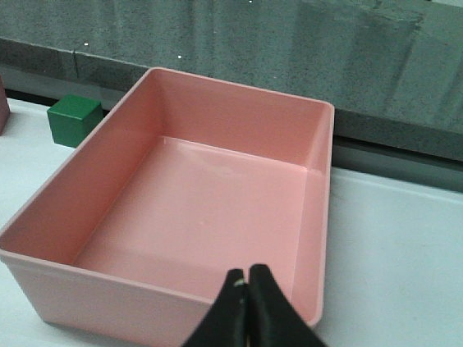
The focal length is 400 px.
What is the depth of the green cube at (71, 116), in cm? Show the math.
Actual size ≈ 6.8 cm
Edges: (53, 137), (89, 98)
Apparent size = √((89 - 53)² + (137 - 98)²) = 53 px
Depth = focal length · actual size / apparent size = 400 · 6.8 / 53 = 51.3 cm
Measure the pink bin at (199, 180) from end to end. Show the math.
Actual size ≈ 23.8 cm
Edges: (44, 184), (325, 242)
Apparent size = √((325 - 44)² + (242 - 184)²) = 287 px
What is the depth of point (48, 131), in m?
0.555
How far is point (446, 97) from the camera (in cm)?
58.2
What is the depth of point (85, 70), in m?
0.546
